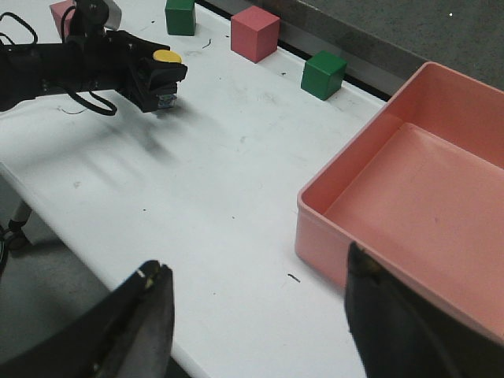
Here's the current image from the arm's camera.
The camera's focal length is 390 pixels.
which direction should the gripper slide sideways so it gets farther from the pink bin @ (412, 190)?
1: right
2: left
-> 2
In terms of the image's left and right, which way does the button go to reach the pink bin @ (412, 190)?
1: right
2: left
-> 1
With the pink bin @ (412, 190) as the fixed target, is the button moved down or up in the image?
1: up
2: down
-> 2
